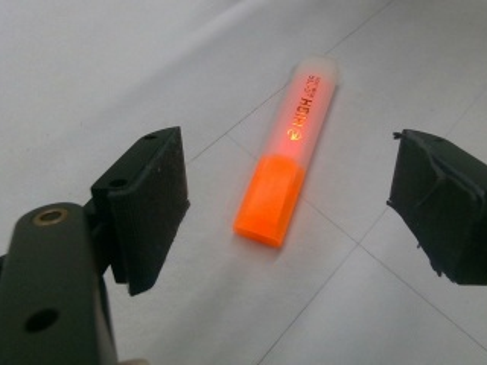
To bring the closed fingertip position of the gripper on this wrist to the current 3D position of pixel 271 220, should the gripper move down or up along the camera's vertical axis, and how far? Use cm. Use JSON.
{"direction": "down", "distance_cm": 2.1}

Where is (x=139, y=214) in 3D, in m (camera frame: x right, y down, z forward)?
(-0.024, 0.008, 0.080)

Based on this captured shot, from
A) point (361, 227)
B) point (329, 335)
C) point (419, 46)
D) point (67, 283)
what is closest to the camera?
point (67, 283)

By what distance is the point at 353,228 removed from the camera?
15.9cm

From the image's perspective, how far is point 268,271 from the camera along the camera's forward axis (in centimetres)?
15.1

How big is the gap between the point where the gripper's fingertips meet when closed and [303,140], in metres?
0.066

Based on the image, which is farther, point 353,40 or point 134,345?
point 353,40

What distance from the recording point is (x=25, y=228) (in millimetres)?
74

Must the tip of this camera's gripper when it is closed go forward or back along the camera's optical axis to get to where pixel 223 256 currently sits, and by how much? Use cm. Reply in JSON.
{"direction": "forward", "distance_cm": 4.8}

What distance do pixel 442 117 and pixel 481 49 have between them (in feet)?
0.241

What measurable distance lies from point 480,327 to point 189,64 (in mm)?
210

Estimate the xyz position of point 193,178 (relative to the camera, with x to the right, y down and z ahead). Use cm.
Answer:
(-2.5, -0.2, 17.5)

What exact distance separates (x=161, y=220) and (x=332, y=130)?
0.124 meters

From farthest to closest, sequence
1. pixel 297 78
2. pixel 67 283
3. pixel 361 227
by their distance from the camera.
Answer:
pixel 297 78 → pixel 361 227 → pixel 67 283

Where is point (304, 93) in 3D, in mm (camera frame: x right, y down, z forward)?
(34, -49, 180)

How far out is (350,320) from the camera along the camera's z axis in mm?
140

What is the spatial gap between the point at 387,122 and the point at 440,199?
11.6 cm

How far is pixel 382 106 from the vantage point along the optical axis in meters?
0.192

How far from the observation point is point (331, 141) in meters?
0.182

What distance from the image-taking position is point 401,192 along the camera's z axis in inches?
4.03

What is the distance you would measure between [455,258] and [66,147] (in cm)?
18.9

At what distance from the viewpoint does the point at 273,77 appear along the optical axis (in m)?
0.206

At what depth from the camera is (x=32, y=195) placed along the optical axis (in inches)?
6.85

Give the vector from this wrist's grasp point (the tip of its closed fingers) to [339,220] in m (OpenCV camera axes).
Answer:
(0.035, 0.023, 0.054)

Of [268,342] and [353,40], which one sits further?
[353,40]

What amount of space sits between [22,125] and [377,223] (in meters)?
0.202

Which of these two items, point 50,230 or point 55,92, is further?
point 55,92
